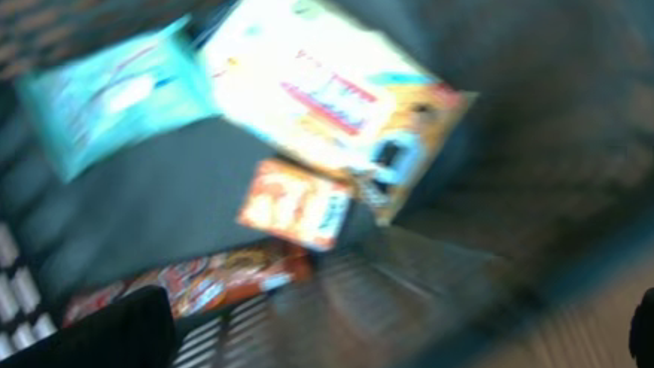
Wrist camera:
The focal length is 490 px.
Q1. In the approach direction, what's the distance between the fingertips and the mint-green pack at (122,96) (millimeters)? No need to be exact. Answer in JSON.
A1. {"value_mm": 269}

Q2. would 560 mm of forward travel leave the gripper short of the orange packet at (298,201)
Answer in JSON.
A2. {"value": false}

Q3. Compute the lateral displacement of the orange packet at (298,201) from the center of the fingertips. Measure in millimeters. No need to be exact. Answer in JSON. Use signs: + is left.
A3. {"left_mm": 79}

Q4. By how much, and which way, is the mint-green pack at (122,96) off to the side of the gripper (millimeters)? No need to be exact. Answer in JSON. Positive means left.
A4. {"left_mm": 208}

